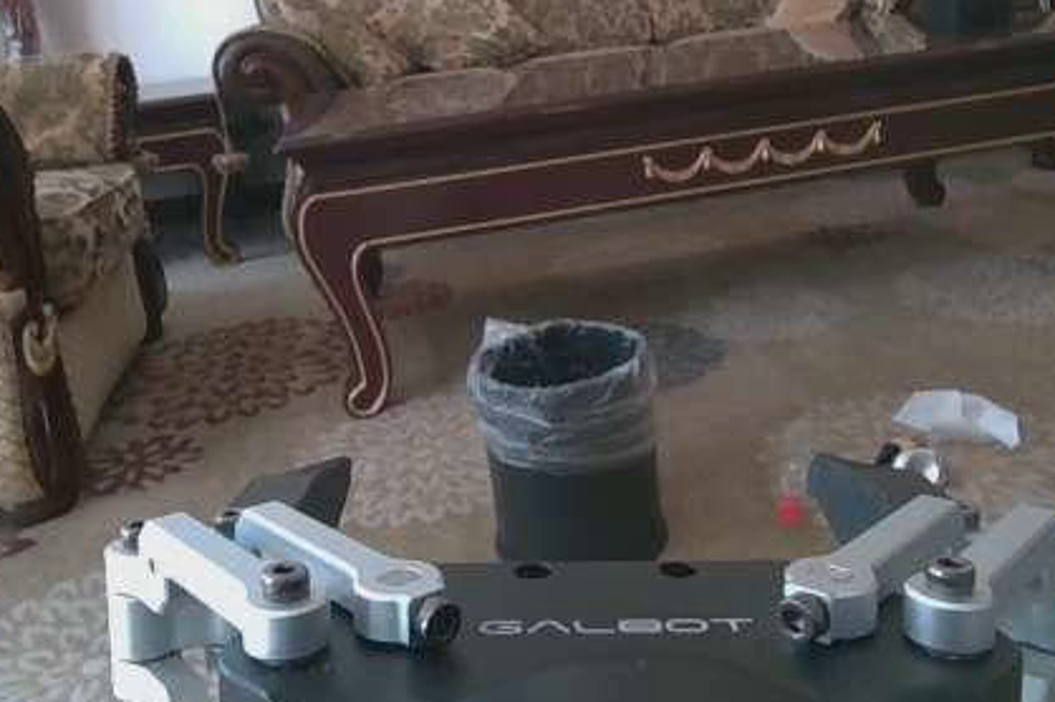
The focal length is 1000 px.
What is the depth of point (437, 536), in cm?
135.7
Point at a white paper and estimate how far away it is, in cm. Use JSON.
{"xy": [940, 412], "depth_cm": 147.0}
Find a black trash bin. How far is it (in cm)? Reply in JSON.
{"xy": [586, 486], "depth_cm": 117.8}
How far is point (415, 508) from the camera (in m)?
1.443
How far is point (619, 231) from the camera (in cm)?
275.4
